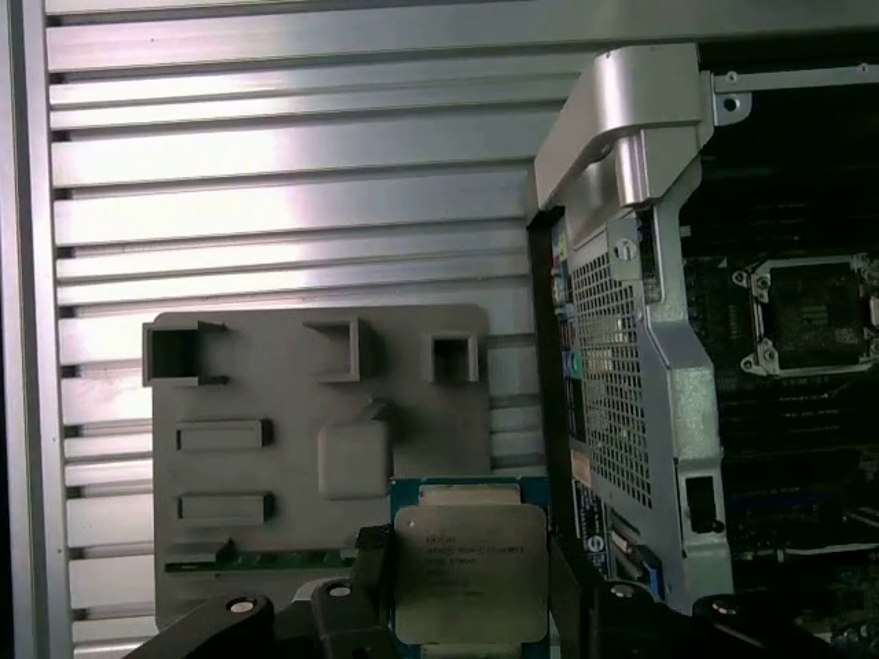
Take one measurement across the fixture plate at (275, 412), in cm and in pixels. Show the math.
Actual size ≈ 21.8 cm
Edges: (153, 471), (489, 454)
Apparent size = √((489 − 153)² + (471 − 454)²) = 336 px
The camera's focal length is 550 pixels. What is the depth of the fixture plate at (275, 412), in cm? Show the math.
Depth = focal length × actual size / apparent size = 550 × 21.8 / 336 = 35.7 cm
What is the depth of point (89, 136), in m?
0.37
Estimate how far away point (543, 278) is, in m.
0.35
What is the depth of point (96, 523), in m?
0.36
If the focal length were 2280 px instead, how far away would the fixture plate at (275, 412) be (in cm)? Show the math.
Depth = focal length × actual size / apparent size = 2280 × 21.8 / 336 = 147.9 cm
